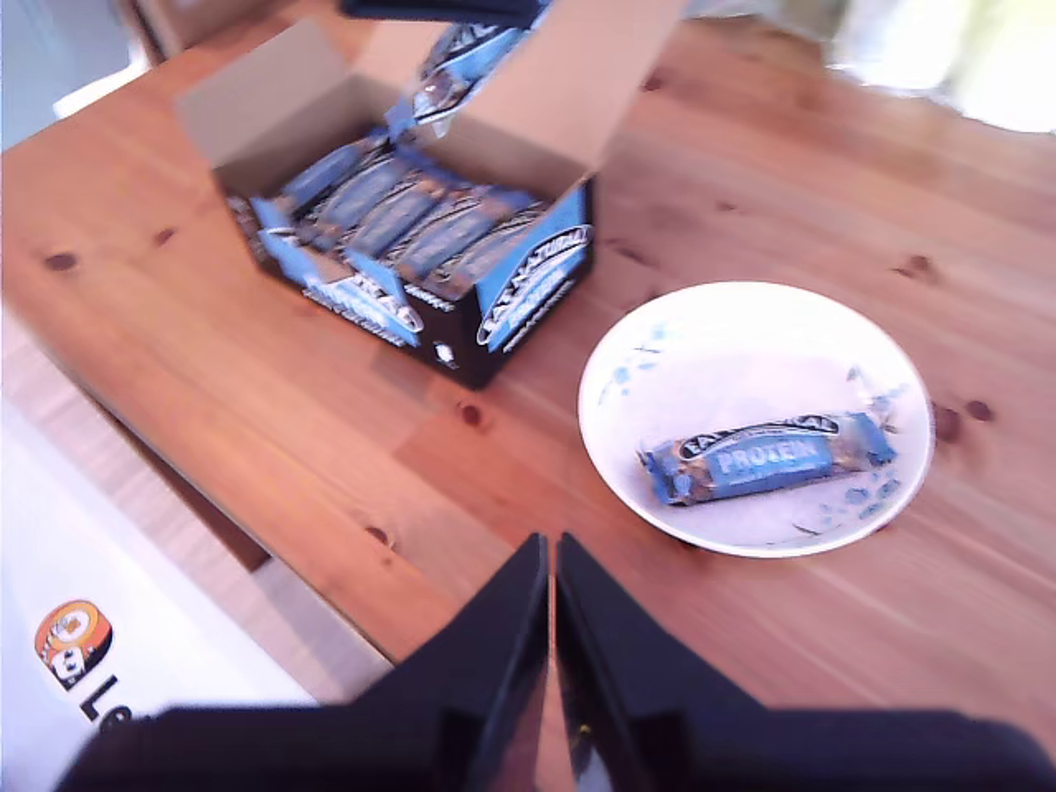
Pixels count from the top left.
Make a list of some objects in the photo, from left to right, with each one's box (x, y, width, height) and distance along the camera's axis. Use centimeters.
1. open cardboard box: [178, 0, 505, 388]; 50.5 cm
2. white plate: [579, 282, 355, 276]; 48.4 cm

